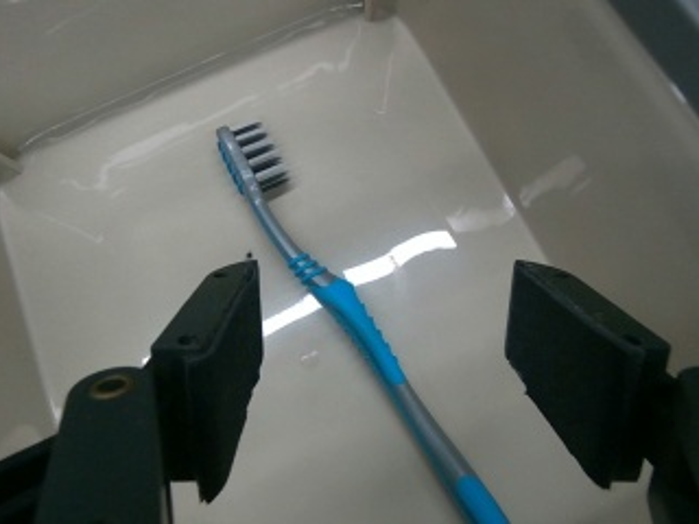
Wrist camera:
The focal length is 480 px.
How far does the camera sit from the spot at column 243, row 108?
about 18.0 centimetres
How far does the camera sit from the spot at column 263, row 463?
about 14.8 centimetres
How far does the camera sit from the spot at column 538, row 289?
about 8.8 centimetres
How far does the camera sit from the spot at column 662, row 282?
about 11.6 centimetres
